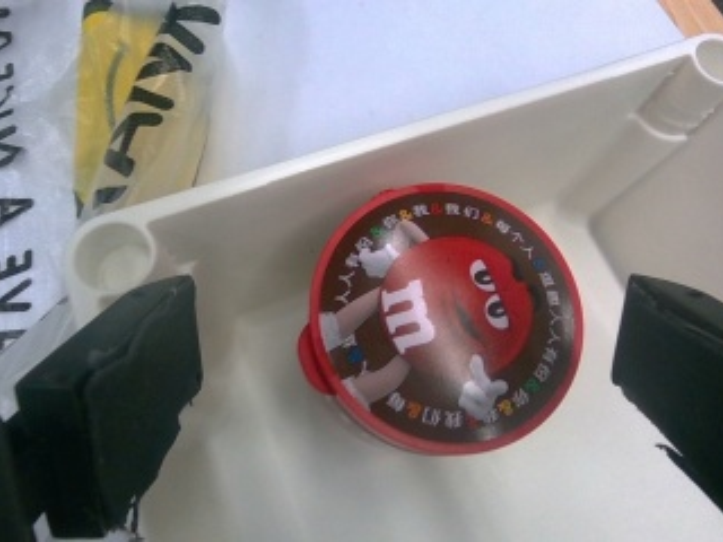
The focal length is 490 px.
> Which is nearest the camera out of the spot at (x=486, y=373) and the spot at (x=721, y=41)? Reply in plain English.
The nearer to the camera, of the spot at (x=486, y=373) and the spot at (x=721, y=41), is the spot at (x=486, y=373).
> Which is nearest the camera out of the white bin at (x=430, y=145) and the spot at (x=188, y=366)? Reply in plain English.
The nearer to the camera, of the white bin at (x=430, y=145) and the spot at (x=188, y=366), is the spot at (x=188, y=366).
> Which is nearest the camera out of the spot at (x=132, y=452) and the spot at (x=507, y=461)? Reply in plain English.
The nearer to the camera, of the spot at (x=132, y=452) and the spot at (x=507, y=461), is the spot at (x=132, y=452).
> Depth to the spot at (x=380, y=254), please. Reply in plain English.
Relative to the camera, the spot at (x=380, y=254) sits at a depth of 11.4 cm.
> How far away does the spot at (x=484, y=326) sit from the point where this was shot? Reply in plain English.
Looking through the camera, the spot at (x=484, y=326) is about 10.9 cm away.
